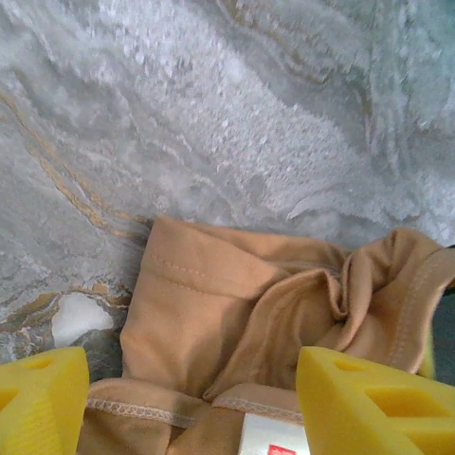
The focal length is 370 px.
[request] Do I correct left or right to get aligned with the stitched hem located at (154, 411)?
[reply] Left.
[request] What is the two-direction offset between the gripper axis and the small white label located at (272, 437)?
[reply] Right 26 mm, down 40 mm.
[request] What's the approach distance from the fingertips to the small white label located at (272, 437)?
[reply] 9 mm.
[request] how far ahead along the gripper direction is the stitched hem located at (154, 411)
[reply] 17 mm.
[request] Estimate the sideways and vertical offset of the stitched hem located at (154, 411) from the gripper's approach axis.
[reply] Left 12 mm, down 38 mm.
